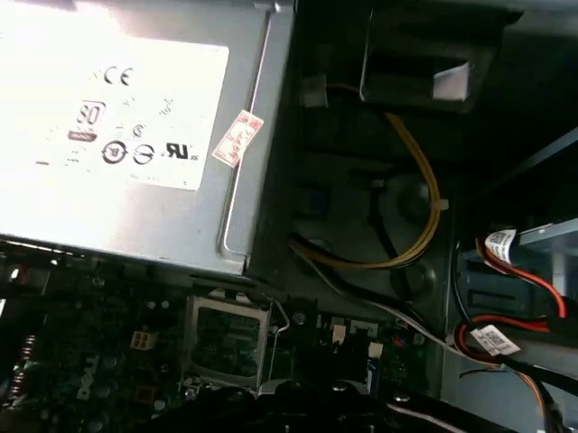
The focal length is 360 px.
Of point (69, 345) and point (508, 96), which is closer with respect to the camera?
point (508, 96)

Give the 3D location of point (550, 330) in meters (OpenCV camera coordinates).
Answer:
(0.106, 0.044, 0.142)

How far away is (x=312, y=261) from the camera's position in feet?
0.720

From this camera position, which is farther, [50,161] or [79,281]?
[79,281]

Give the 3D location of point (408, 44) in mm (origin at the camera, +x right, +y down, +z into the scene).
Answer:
(35, -51, 101)

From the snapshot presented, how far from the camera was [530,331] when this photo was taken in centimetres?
14.4

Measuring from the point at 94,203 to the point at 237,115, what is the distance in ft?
0.147

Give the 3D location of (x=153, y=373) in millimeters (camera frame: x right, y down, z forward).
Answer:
(-82, 94, 219)

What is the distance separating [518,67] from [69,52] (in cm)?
15.8

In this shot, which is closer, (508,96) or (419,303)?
(508,96)

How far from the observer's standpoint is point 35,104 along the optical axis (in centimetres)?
10.1

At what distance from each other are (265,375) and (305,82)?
0.164 meters

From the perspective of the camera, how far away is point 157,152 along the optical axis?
96 millimetres

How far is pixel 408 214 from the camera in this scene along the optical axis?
24.6 cm

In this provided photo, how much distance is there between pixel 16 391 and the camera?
0.710 feet

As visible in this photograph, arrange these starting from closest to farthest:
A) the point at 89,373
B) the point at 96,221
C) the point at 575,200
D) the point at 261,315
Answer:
the point at 96,221
the point at 575,200
the point at 261,315
the point at 89,373

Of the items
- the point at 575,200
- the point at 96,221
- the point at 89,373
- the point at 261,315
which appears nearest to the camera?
the point at 96,221

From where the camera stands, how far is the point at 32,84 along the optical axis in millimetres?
103

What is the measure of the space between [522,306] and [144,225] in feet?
0.766

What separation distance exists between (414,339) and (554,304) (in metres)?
0.085

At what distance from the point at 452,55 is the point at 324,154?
159 millimetres

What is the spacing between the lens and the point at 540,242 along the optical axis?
0.157 meters

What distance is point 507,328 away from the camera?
0.475 ft
